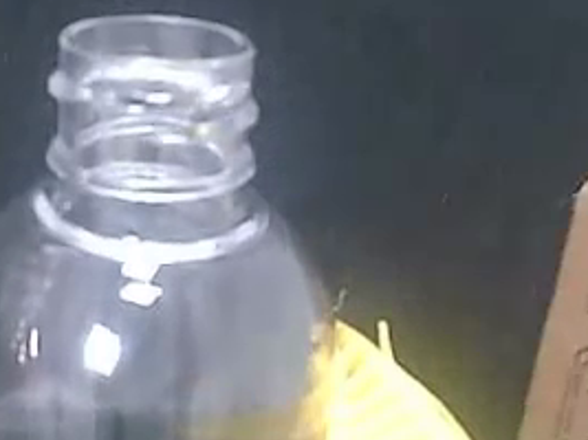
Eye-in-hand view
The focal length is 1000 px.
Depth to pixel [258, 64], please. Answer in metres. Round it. 0.24
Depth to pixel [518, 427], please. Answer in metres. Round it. 0.23
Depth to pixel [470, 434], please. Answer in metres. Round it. 0.23
